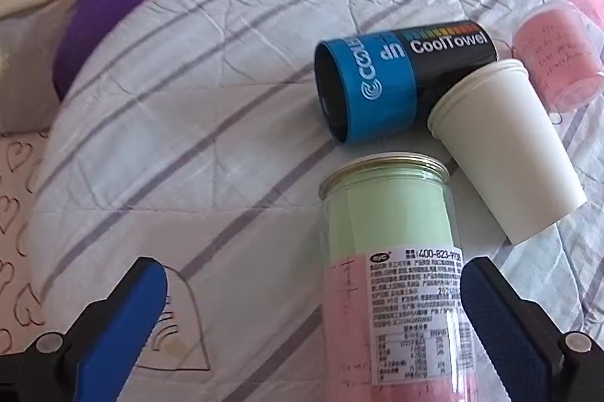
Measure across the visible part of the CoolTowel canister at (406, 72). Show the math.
Physical size: about 5.6 cm
Endpoints: (399, 29), (415, 121)
Apparent size = sqrt((415 - 399)^2 + (121 - 29)^2) = 93 px
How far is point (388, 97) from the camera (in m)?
0.211
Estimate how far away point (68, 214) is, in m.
0.221
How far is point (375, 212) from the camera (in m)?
0.161
